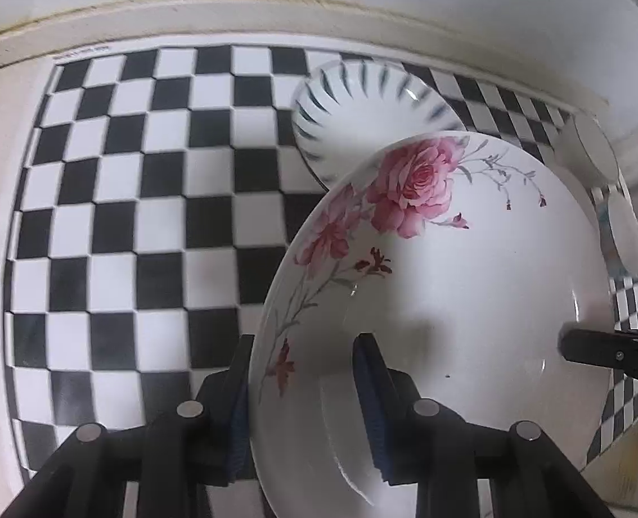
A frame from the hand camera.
From this vantage point, how far off is the rose plate at (444, 264)? Round it. Answer: 16 centimeters
depth of the checkered mat at (124, 208)
Round it. Answer: 22 centimeters
What's the distance to the spot at (462, 407) from the camera position? Round it. Answer: 16 centimeters
Give me the difference in range between the spot at (302, 172) and the spot at (89, 258), the first being farther. Round it. Answer: 6 centimeters
the camera and the spot at (133, 309) more than 40 centimeters apart? Yes or no? Answer: No
How far away does the spot at (131, 105) sit from the point where this was shot? Round it. Answer: 24 centimeters
In this image, which is closer: the spot at (443, 33) or the spot at (356, 505)? Answer: The spot at (356, 505)
